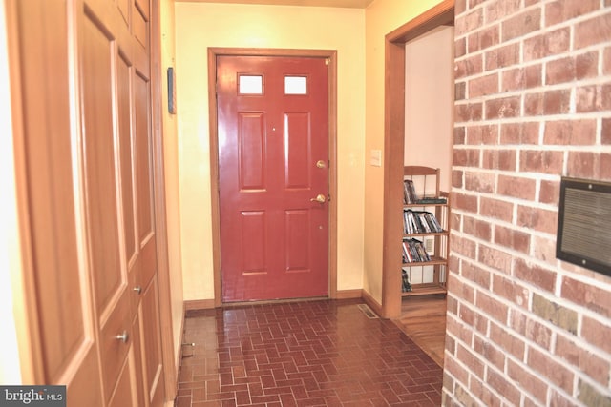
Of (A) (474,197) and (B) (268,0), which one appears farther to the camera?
(B) (268,0)

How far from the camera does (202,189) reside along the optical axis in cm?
411

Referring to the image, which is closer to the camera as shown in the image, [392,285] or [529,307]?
[529,307]

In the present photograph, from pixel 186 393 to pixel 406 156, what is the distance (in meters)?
2.82

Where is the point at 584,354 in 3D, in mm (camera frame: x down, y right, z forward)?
(328, 607, 1021)

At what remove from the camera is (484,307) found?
4.54 feet

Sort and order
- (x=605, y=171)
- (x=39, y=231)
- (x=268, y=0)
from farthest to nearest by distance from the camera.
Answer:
(x=268, y=0)
(x=605, y=171)
(x=39, y=231)

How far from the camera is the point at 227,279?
13.9ft

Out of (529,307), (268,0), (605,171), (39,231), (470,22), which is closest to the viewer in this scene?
(39,231)

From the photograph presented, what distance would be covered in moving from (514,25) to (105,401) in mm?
1399

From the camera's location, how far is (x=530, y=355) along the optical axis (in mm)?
1195

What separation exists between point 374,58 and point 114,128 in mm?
3025

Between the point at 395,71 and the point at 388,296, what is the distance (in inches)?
72.1

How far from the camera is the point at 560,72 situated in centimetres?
107

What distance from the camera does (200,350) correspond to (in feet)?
11.0

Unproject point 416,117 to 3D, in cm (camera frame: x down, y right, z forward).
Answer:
(-81, 105, 441)

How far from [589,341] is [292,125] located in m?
3.38

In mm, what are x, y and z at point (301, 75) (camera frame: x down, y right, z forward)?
(-1128, -38, 4137)

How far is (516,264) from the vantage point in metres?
1.24

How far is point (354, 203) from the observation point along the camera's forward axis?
4.36 meters

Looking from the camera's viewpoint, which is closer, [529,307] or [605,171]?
[605,171]

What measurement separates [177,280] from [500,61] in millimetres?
2709

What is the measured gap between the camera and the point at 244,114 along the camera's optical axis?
409 cm
